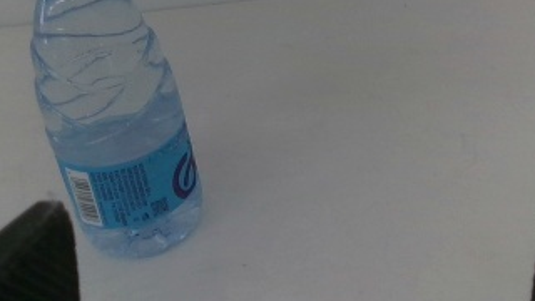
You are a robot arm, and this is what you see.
**am I lined up on the bottle at pixel [107, 96] to within 5 cm
(Y/N)**
N.

**How far in the gripper's pointing direction does the bottle at pixel [107, 96] lie beyond the fingertips in cm? Just the number.**
21.2

